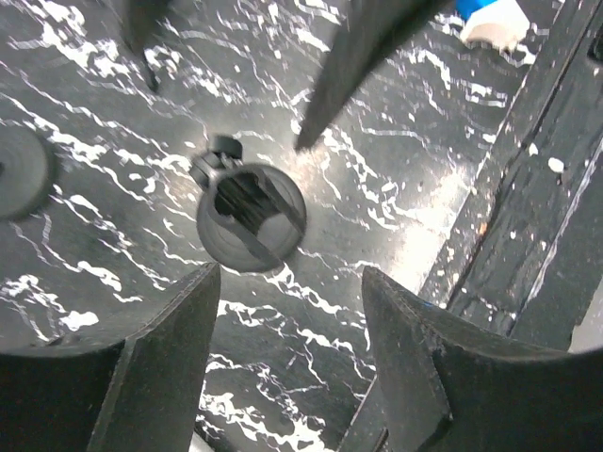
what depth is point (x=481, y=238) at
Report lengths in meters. 0.387 meters
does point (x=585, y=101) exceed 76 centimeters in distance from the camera no
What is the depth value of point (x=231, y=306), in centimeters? 38.2 centimeters
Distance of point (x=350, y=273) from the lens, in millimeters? 382 millimeters
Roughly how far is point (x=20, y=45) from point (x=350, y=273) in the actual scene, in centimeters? 46.7 centimeters
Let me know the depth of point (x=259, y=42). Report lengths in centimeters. 42.1 centimeters
